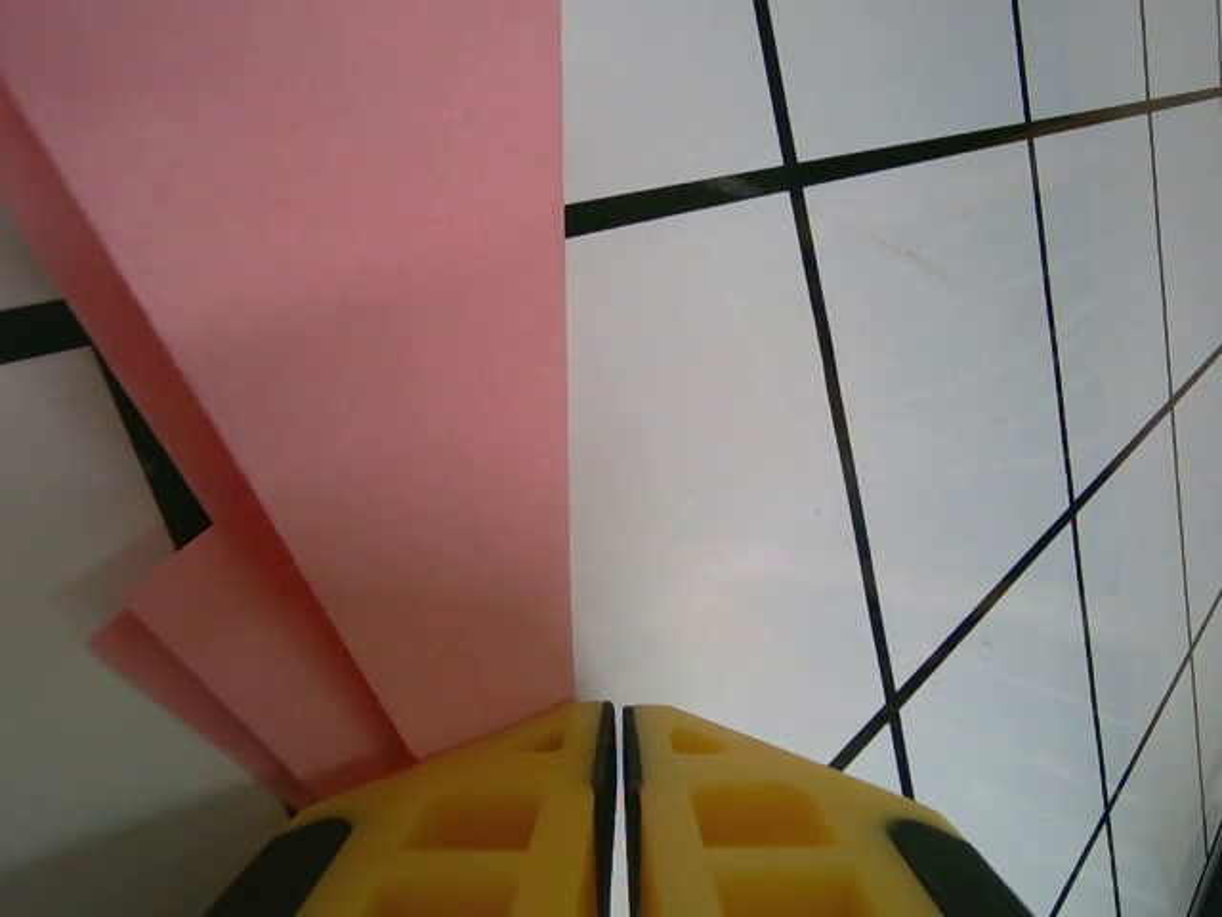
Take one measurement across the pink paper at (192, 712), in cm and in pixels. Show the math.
Actual size ≈ 2.2 cm
Edge pixels: (107, 627), (272, 792)
Size in the image = √((272 − 107)² + (792 − 627)²) = 233 px
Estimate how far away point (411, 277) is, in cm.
7.0
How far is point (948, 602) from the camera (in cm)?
16.0
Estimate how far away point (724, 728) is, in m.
0.082
